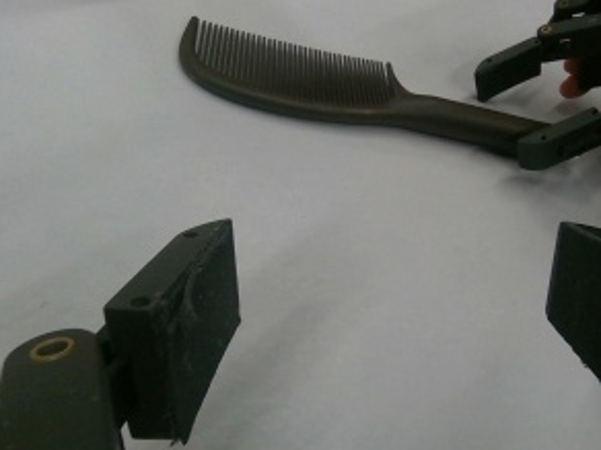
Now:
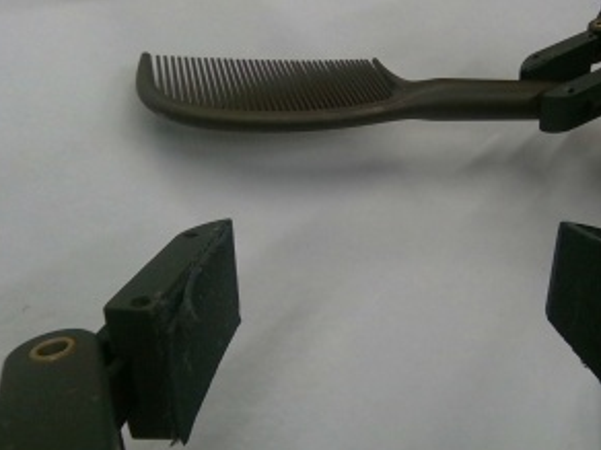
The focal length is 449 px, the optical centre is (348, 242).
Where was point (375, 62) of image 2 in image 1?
[387, 66]
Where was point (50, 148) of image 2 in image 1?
[66, 150]
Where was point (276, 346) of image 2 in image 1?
[286, 342]
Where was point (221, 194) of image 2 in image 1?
[231, 194]
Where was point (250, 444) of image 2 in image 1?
[260, 438]
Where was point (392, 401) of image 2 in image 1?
[400, 398]
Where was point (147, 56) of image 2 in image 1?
moved
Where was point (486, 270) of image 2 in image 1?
[495, 268]
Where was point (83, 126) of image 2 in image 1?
[98, 128]
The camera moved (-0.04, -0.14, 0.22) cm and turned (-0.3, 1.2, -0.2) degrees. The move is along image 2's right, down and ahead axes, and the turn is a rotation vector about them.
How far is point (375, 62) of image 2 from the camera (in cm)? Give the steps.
Match in image 1: (387, 66)
Lens distortion: small
Corrected for the turn = (387, 66) rotated by (0.3, -1.2, 0.2) degrees = (378, 64)
Parallax in x = 378 − 375 = 3 px, too small to triangulate
Depth ≈ 23.1 cm
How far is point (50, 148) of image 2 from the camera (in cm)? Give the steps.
Match in image 1: (66, 150)
Lens distortion: small
Corrected for the turn = (66, 150) rotated by (0.3, -1.2, 0.2) degrees = (53, 145)
Parallax in x = 53 − 50 = 3 px, too small to triangulate
Depth ≈ 15.5 cm
